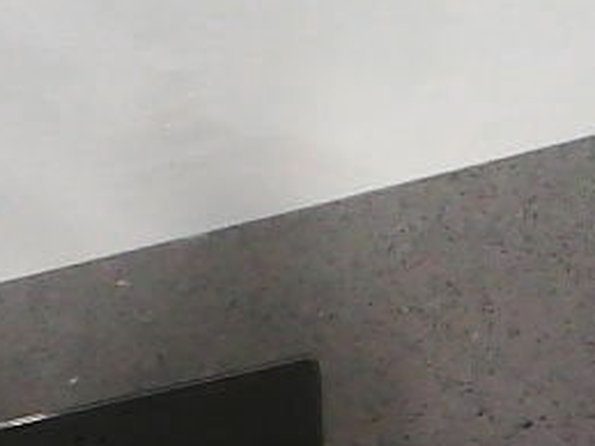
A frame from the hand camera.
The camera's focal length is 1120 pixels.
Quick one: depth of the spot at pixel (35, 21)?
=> 20.9 inches
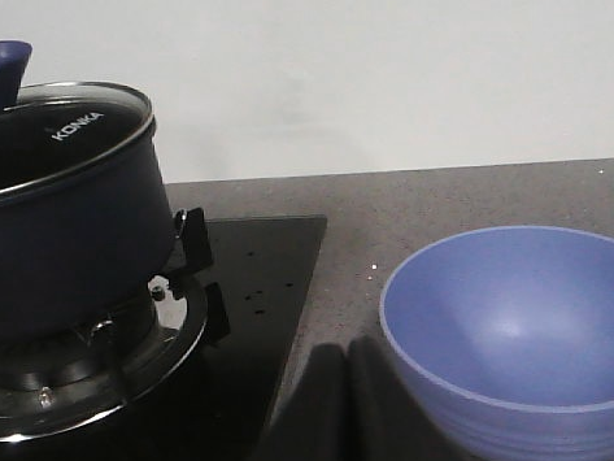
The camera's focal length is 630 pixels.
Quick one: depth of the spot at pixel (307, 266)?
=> 19.8 inches
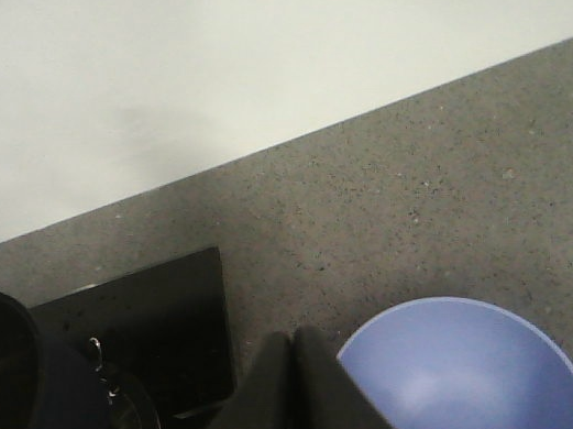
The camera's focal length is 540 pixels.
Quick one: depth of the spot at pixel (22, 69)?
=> 18.5 inches
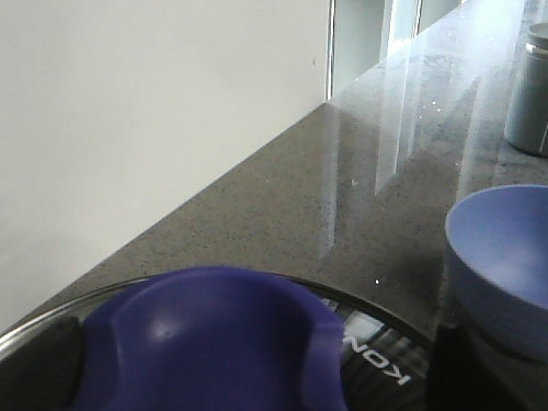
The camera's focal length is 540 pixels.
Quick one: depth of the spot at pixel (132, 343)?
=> 4.5 inches
